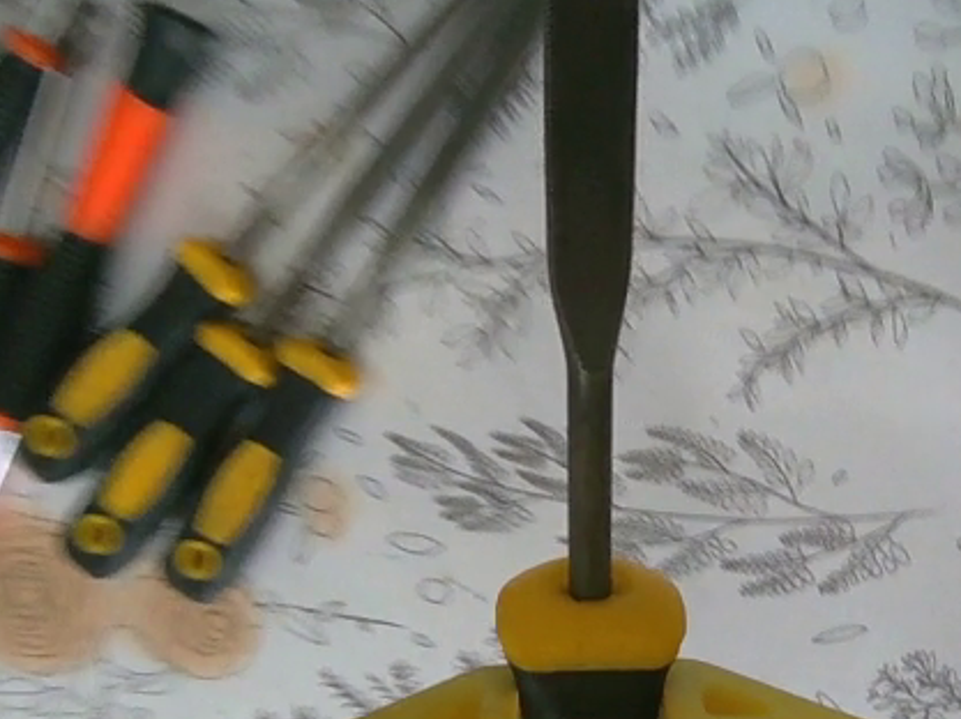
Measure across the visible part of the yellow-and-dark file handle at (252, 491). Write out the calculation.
True span ~ 6.0 cm
Edge pixels: (196, 601), (326, 349)
Apparent span = sqrt((326 - 196)**2 + (601 - 349)**2) = 284 px
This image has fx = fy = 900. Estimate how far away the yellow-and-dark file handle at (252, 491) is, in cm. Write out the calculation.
Depth = focal length * true span / apparent span = 900 * 6.0 / 284 = 19.0 cm
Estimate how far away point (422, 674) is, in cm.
19.5
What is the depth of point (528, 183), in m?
0.18
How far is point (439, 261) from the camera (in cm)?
18.3
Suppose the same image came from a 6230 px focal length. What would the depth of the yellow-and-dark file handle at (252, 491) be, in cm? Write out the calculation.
Depth = focal length * true span / apparent span = 6230 * 6.0 / 284 = 131.6 cm
